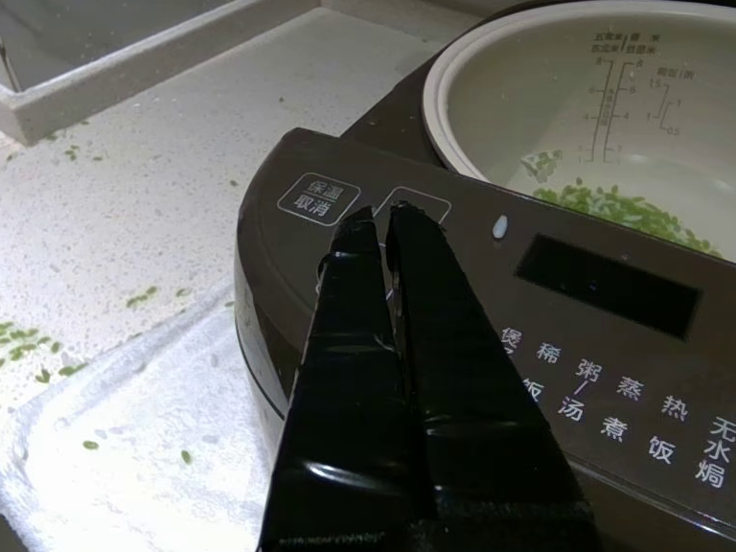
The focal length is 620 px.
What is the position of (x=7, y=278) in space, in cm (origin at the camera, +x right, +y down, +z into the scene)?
(-25.6, 0.2, 42.7)

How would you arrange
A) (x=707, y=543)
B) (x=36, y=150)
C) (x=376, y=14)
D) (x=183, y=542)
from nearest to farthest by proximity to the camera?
(x=707, y=543) → (x=183, y=542) → (x=36, y=150) → (x=376, y=14)

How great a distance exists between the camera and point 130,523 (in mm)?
303

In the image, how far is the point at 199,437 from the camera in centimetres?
33.6

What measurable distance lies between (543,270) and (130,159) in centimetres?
46.2

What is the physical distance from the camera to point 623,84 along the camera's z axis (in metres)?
0.375

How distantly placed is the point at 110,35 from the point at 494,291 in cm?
55.3

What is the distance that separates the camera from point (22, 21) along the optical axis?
50.2 centimetres

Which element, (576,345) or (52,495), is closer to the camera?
(576,345)

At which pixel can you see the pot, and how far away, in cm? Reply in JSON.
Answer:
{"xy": [734, 126], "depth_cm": 36.7}

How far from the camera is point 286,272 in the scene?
165 mm

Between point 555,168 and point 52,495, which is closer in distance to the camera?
point 52,495

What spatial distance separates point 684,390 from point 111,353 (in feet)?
1.081

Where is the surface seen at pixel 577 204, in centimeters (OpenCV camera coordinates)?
(12.6, -4.3, 38.1)

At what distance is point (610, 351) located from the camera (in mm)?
140

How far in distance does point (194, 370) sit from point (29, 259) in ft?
0.575

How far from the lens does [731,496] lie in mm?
119

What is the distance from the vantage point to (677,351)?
140mm
